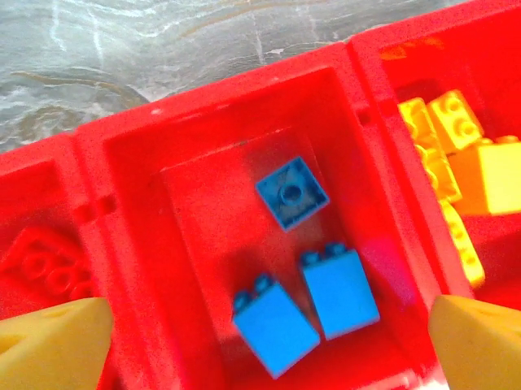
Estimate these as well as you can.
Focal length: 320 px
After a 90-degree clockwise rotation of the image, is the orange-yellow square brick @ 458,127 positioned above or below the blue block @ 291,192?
Below
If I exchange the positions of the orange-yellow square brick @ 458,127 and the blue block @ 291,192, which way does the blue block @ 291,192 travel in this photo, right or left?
Right
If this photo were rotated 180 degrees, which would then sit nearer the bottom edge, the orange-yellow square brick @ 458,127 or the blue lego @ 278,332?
The orange-yellow square brick
